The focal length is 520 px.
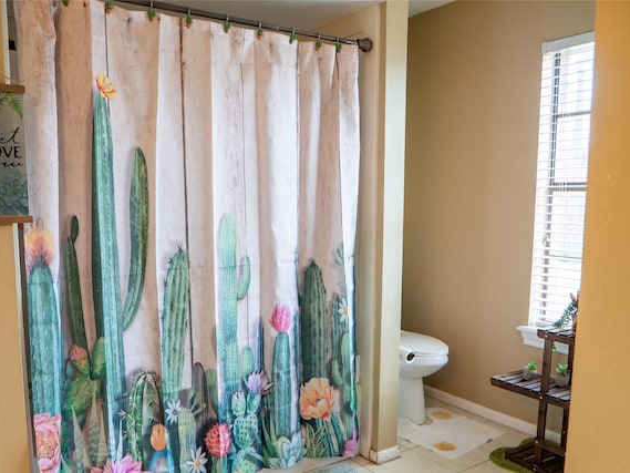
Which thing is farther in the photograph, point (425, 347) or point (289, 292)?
point (425, 347)

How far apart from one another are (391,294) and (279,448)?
881mm

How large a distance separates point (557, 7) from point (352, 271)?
68.4 inches

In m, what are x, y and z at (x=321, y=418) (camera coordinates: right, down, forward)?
(0.03, 0.86, 2.43)

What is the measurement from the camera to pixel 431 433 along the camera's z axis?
9.46 feet

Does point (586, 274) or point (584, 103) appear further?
point (584, 103)

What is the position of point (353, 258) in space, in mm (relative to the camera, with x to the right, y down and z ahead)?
(188, 107, 2496)

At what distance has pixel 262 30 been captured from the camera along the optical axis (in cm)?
216

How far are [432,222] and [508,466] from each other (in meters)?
1.48

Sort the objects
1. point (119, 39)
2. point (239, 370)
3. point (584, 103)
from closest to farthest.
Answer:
point (119, 39)
point (239, 370)
point (584, 103)

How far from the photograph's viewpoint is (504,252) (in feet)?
9.73

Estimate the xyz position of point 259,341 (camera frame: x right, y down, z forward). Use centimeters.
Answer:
(-24, 46, 225)

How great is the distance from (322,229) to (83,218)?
103cm

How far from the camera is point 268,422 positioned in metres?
2.29

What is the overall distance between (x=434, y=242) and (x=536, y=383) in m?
1.09

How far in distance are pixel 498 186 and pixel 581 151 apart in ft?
1.57

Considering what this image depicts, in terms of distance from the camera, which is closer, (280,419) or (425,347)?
(280,419)

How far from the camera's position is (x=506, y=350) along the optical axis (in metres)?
2.99

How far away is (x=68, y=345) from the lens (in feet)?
5.90

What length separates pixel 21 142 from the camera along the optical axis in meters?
1.58

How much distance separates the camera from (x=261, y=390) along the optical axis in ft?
7.45

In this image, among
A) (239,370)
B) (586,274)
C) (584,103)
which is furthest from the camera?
(584,103)

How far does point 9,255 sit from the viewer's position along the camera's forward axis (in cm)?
158
